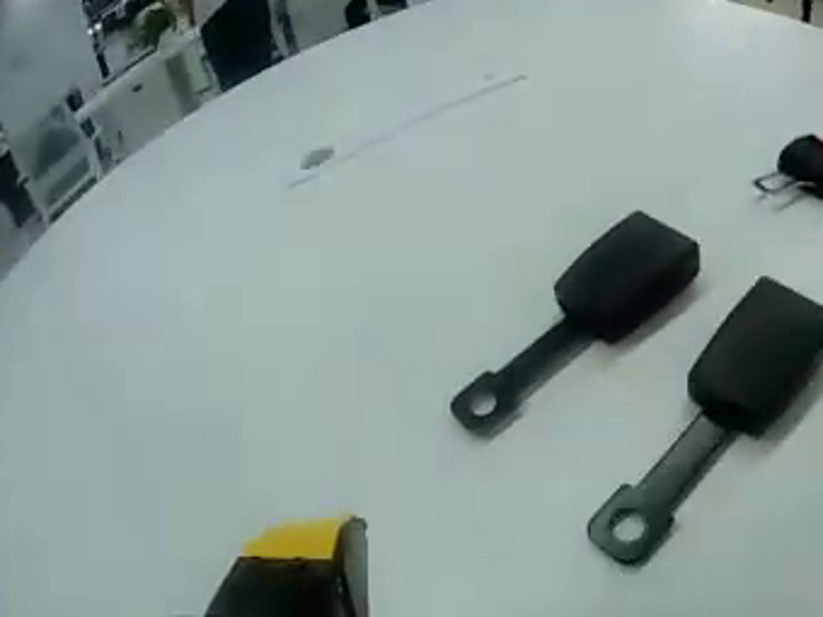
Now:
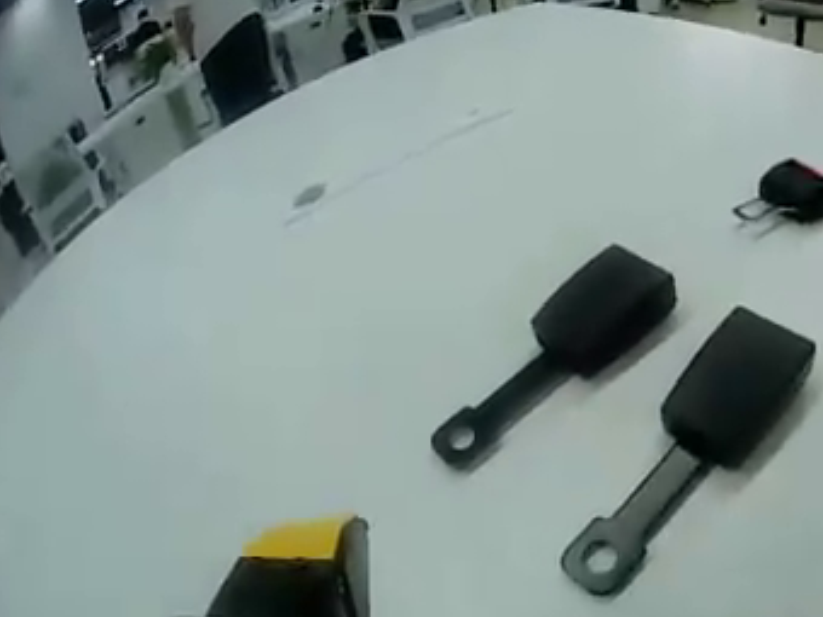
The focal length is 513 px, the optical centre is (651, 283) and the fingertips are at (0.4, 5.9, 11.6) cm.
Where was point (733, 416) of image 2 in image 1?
[759, 386]
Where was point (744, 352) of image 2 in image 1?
[770, 322]
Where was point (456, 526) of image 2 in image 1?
[475, 494]
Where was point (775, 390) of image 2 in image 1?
[800, 361]
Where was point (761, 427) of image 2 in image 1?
[786, 396]
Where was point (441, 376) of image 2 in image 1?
[459, 341]
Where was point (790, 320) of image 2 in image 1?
[813, 292]
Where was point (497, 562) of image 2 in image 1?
[520, 530]
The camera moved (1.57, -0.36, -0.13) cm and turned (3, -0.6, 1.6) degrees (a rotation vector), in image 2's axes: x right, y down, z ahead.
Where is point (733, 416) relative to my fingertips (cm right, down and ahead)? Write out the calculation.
In image 1: (759, 386)
Lens distortion: small
Without the rotation = (759, 386) rotated by (-3, 0.6, -1.6) degrees = (769, 411)
Shift in x = 769 - 733 = 36 px
Pixels from centre = 769 - 651 = 118 px
Depth = (focal length × move right - pixels from centre × move ahead) / shift = (513 × 1.57 - 118 × (-0.13)) / 36 = (805.41 - (-15.34)) / 36 = 820.75 / 36 = 22.8 cm
Right of the camera ≈ 3.7 cm
Down from the camera ≈ 6.1 cm
Offset = (right, down, depth) - fingertips = (3.7, 6.1, 22.8) - (0.4, 5.9, 11.6) = (3.3, 0.2, 11.2) cm
Would closing now pinch that exact spot? no
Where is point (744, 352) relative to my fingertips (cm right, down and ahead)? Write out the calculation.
In image 1: (770, 322)
Lens distortion: small
Without the rotation = (770, 322) rotated by (-3, 0.6, -1.6) degrees = (778, 346)
Shift in x = 778 - 744 = 34 px
Pixels from centre = 778 - 651 = 127 px
Depth = (focal length × move right - pixels from centre × move ahead) / shift = (513 × 1.57 - 127 × (-0.13)) / 34 = (805.41 - (-16.51)) / 34 = 821.92 / 34 = 24.2 cm
Right of the camera = (x - centre x) × depth / focal length = (744 - 651) × 24.2 / 513 = 4.4 cm
Down from the camera = (y - centre y) × depth / focal length = (352 - 283) × 24.2 / 513 = 3.3 cm
Offset = (right, down, depth) - fingertips = (4.4, 3.3, 24.2) - (0.4, 5.9, 11.6) = (4.0, -2.6, 12.6) cm
Would closing now pinch that exact spot? no
